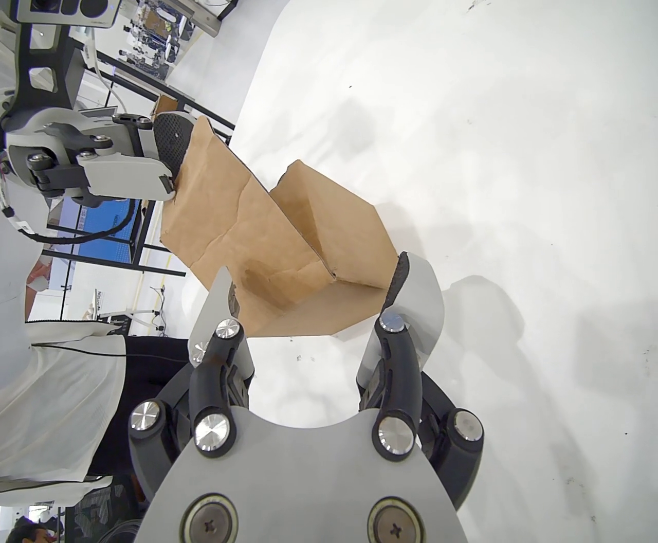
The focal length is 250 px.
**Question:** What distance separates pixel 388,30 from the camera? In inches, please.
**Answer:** The depth is 8in.

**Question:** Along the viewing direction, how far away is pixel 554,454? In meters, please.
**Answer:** Looks like 0.10m.

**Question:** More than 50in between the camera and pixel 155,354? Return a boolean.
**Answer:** false

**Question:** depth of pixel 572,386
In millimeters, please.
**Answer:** About 97mm.

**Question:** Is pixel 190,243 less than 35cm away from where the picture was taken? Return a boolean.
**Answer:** true

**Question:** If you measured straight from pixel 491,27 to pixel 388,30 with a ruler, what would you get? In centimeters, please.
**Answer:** My estimate is 10cm.

